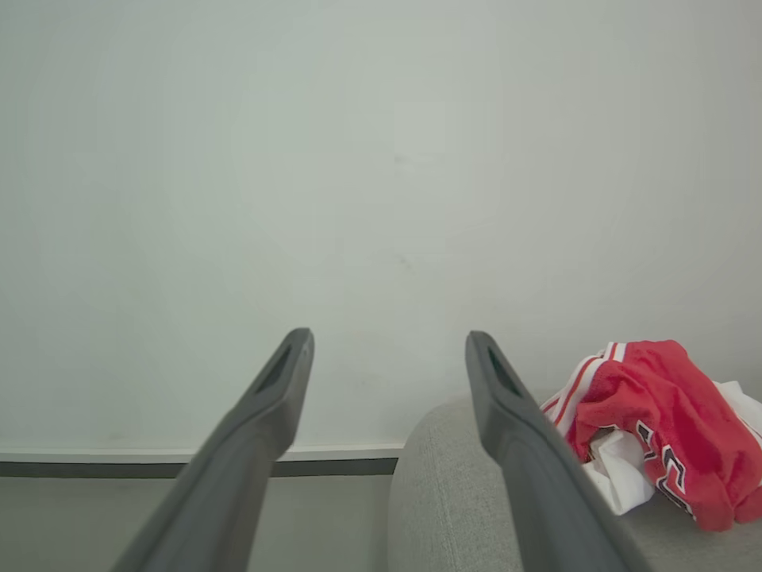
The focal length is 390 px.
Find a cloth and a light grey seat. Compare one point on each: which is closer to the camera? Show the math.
Cloth: at (710, 435), depth: about 23.4 cm
Light grey seat: at (448, 513), depth: about 32.2 cm
Depths: 23.4 < 32.2
Answer: cloth
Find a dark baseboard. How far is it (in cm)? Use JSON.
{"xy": [64, 467], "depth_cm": 74.5}
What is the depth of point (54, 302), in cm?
62.7
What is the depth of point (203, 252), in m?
0.606
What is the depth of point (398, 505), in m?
0.418
